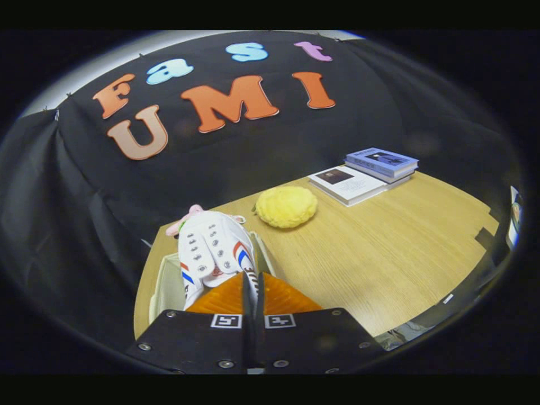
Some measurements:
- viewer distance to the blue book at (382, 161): 56.1 centimeters
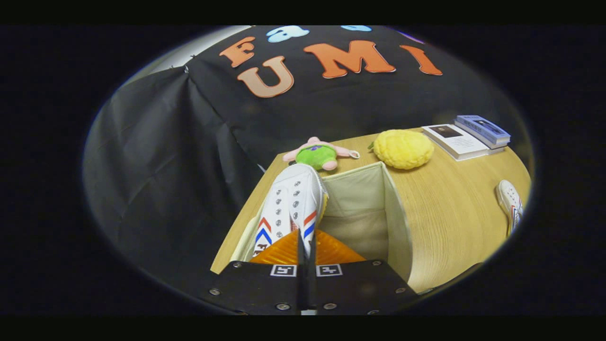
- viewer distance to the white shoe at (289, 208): 15.3 centimeters
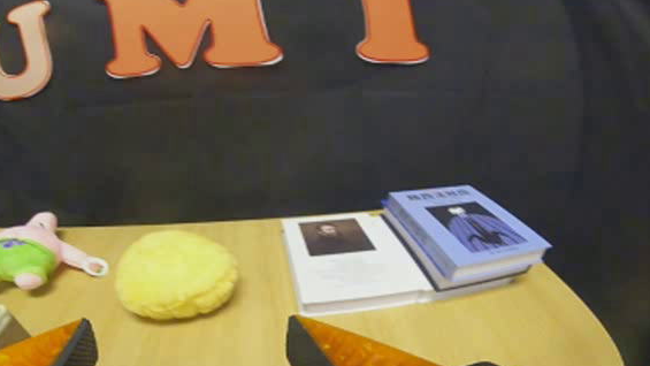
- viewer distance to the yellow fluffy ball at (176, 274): 39.3 centimeters
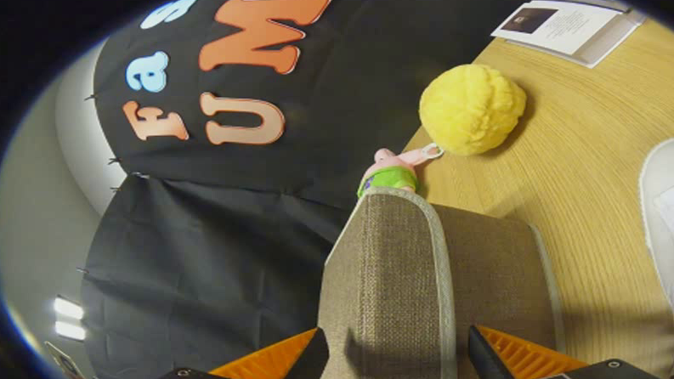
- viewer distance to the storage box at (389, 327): 11.6 centimeters
